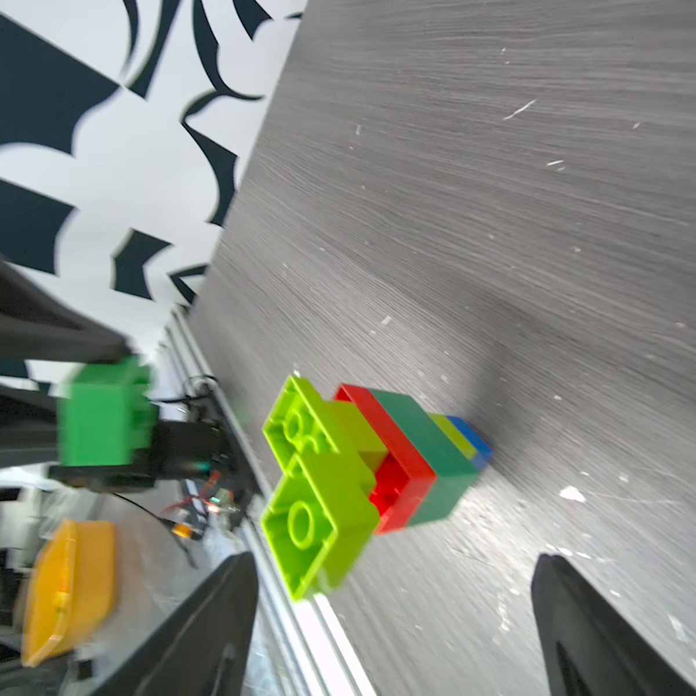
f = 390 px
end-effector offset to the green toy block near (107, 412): Left: 10.6 cm, up: 0.8 cm, forward: 5.1 cm
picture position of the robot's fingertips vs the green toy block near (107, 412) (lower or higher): Lower
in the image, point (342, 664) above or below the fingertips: Below
